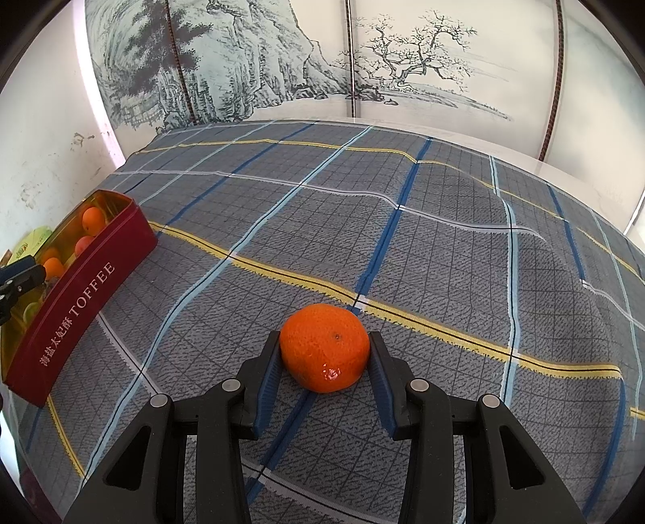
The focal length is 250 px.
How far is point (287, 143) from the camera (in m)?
0.331
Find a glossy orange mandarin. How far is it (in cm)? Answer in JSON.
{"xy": [325, 353], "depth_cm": 9.6}
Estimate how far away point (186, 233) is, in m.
0.207
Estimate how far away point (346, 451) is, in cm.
9.3
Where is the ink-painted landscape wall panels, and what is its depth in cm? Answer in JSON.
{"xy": [282, 61], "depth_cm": 43.9}
